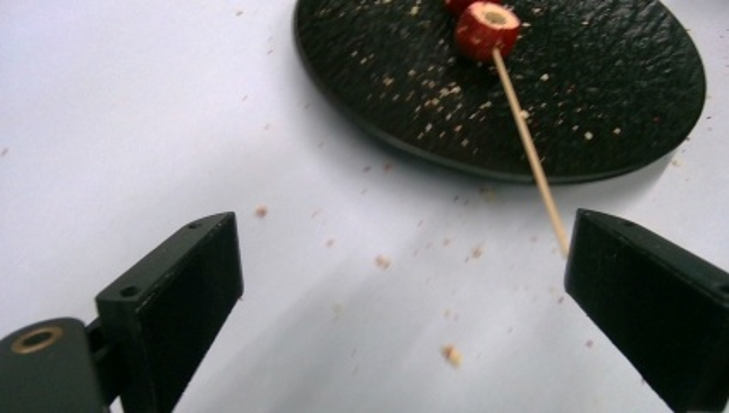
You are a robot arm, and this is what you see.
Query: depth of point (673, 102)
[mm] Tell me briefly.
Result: Looks like 173 mm.
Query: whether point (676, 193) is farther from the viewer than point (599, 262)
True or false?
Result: True.
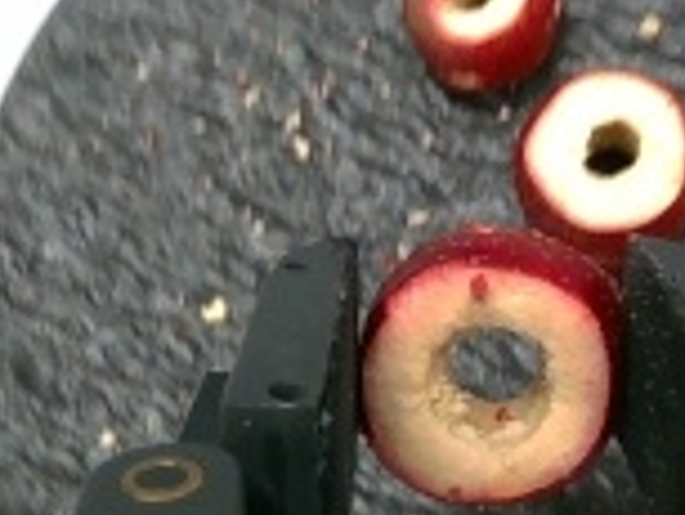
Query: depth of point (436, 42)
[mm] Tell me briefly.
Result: Looks like 171 mm.
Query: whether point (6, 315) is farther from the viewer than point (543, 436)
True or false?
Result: True.
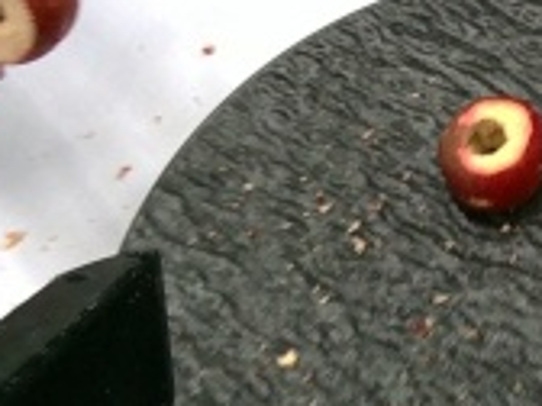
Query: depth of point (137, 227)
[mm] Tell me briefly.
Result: Looks like 205 mm.
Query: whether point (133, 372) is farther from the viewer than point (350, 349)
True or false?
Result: False.
